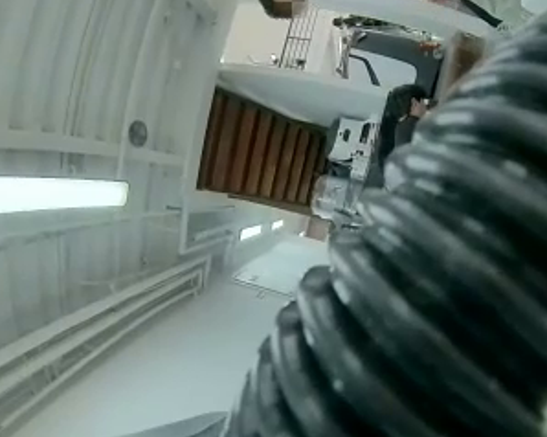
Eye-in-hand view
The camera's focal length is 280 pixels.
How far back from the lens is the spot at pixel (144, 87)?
2.37 m
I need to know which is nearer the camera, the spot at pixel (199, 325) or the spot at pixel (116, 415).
The spot at pixel (116, 415)
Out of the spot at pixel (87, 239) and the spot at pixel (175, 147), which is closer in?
The spot at pixel (87, 239)
